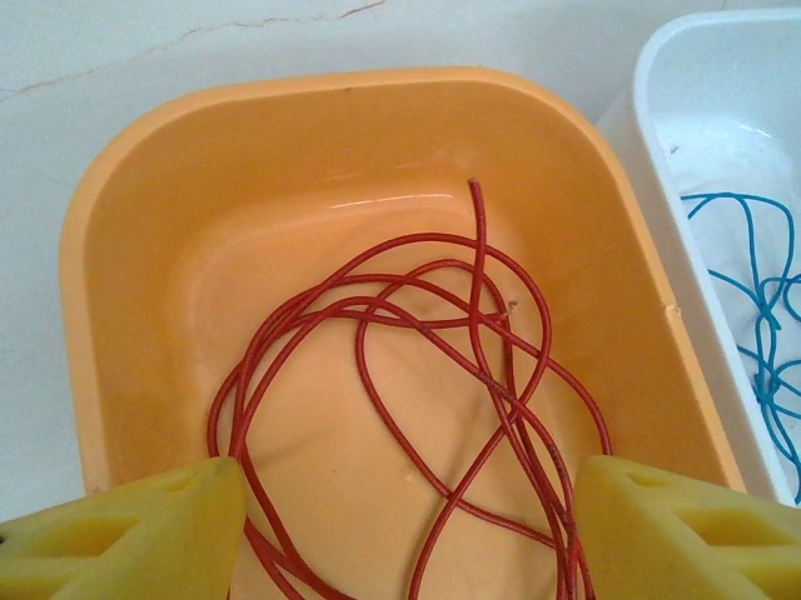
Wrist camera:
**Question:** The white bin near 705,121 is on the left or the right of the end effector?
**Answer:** Right!

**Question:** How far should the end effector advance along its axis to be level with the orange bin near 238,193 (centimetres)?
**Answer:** About 10.4 cm.

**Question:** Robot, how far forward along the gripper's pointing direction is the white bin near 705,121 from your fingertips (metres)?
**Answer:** 0.193 m.

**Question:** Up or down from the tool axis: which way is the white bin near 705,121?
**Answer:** It's up in the gripper's frame.

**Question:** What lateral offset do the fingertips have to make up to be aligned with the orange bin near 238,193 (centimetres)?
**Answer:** Estimate: 6.0 cm left.

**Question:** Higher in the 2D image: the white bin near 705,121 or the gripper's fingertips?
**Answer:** In the 2D image, the white bin near 705,121 appears higher than the gripper's fingertips.

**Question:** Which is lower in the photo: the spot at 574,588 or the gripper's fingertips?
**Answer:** In the photo, the spot at 574,588 appears lower than the gripper's fingertips.

